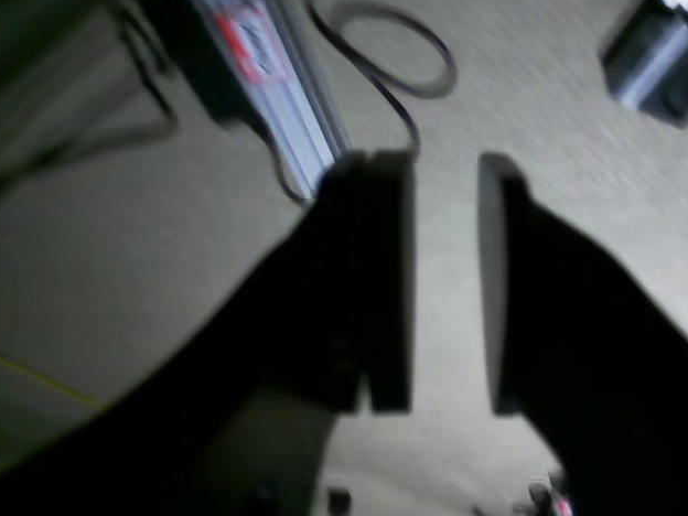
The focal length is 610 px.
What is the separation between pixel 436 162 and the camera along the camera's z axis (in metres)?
0.768

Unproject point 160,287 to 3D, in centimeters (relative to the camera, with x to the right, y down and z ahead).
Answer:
(-31.0, 5.0, 111.9)

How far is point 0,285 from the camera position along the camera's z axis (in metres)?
1.212

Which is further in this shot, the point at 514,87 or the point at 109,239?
the point at 109,239

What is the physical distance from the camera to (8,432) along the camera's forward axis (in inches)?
65.15

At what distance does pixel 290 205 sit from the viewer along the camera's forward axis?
2.981 ft

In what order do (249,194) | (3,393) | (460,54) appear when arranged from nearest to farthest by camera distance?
(460,54) → (249,194) → (3,393)

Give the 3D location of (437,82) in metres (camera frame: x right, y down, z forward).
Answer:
(0.110, -0.205, 0.692)

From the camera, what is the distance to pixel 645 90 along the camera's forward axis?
0.600 meters

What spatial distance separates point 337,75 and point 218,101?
0.140 meters

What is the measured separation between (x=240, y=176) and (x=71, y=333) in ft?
1.987

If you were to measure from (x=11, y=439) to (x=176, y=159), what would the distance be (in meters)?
1.138

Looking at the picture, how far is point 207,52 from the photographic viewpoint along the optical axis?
0.678m

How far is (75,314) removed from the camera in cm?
123.3

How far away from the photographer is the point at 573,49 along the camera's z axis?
623 millimetres

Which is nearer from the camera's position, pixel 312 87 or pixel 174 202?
pixel 312 87

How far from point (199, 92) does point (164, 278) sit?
456 millimetres

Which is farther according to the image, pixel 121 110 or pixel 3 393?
pixel 3 393

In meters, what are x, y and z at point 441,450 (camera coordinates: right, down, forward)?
(0.211, 0.409, 1.279)

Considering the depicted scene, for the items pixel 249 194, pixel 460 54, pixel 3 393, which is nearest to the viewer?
pixel 460 54

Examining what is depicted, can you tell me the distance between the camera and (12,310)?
4.154ft

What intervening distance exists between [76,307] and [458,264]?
2.418 ft

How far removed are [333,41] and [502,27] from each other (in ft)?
0.626
